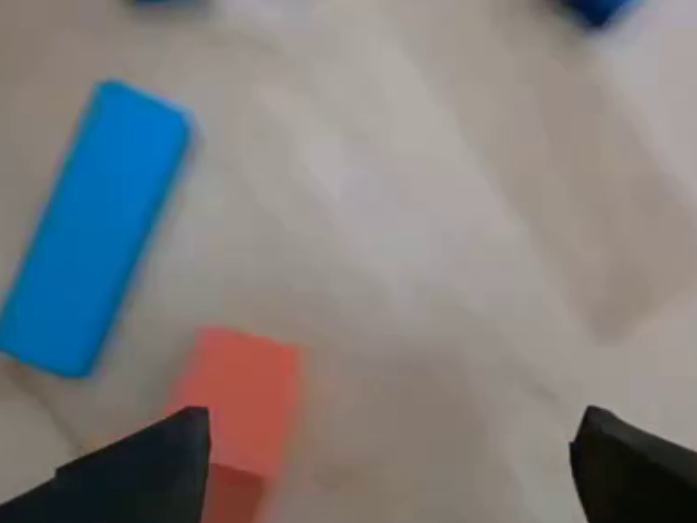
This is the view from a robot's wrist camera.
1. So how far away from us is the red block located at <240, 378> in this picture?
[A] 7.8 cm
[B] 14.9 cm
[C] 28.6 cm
[B] 14.9 cm
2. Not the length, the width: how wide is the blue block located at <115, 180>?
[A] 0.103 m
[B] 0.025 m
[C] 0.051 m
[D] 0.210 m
[B] 0.025 m
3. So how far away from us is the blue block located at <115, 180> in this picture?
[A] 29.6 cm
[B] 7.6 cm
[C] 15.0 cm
[C] 15.0 cm
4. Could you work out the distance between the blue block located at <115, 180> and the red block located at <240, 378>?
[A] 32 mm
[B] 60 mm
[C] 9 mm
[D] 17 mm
[B] 60 mm
